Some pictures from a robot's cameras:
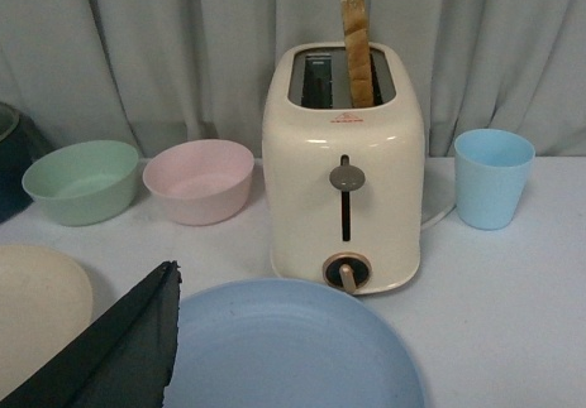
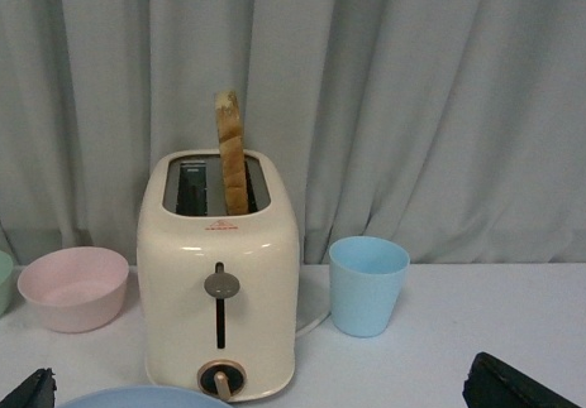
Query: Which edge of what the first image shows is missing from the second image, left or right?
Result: Left.
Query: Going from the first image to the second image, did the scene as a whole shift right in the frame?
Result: No.
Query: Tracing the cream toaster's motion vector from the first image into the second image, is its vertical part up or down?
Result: Down.
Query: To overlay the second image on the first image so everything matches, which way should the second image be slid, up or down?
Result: Up.
